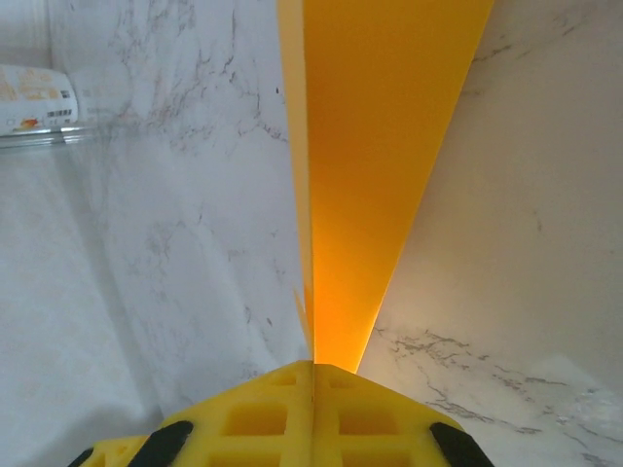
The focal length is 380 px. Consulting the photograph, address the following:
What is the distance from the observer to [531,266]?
92mm

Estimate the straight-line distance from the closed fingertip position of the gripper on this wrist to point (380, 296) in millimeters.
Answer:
44

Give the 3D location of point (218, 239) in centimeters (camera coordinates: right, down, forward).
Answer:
(-5.7, 0.2, 23.8)

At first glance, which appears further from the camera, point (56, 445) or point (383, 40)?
point (56, 445)

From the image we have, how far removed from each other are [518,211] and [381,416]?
0.190 ft

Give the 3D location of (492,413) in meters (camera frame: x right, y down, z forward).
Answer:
(0.054, 0.053, 0.113)

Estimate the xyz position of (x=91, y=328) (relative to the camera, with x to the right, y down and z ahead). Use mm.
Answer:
(-374, 156, 648)

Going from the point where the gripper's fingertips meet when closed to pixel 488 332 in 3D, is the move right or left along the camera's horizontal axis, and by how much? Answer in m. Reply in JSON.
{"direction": "right", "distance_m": 0.049}

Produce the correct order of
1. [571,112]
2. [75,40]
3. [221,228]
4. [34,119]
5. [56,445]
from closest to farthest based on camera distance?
[571,112]
[221,228]
[75,40]
[34,119]
[56,445]

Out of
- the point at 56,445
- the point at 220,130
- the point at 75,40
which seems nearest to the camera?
the point at 220,130

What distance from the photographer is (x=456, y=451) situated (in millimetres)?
56

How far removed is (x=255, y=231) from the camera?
7.75 inches

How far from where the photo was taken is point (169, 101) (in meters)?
0.241

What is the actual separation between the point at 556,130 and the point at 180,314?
1.106 ft

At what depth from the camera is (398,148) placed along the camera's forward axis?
10.4 cm

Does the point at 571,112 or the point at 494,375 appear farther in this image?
the point at 494,375

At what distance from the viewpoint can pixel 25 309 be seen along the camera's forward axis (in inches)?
24.01

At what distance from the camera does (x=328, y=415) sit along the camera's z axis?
0.217 feet

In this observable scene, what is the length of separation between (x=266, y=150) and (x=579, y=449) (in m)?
0.147

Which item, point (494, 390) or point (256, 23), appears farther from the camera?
point (256, 23)

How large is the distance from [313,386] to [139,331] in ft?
1.816

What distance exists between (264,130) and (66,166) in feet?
2.292

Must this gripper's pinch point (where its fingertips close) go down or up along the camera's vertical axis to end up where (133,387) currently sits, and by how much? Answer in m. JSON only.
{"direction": "down", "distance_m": 0.223}

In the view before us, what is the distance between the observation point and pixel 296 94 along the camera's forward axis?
145 mm

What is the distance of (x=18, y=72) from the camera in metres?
0.441

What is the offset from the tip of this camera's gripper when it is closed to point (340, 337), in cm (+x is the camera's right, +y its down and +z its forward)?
(0.9, -0.1, 4.0)

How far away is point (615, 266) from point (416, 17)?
0.230 feet
